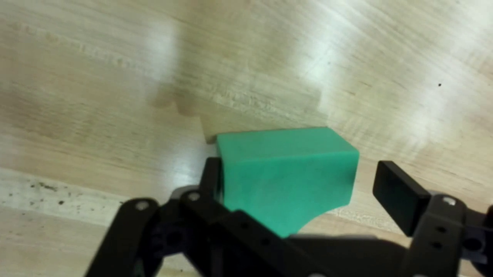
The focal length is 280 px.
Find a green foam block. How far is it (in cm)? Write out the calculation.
Pixel: (290, 166)
Endpoints: (224, 186), (354, 178)
Size in pixels = √((354 - 224)² + (186 - 178)²) = 130 px
Physical size ≈ 7.3 cm
Depth = focal length · physical size / size in pixels = 280 · 7.3 / 130 = 15.7 cm
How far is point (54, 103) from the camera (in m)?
0.15
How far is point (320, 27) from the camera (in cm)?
16.0
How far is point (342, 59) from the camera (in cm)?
17.0
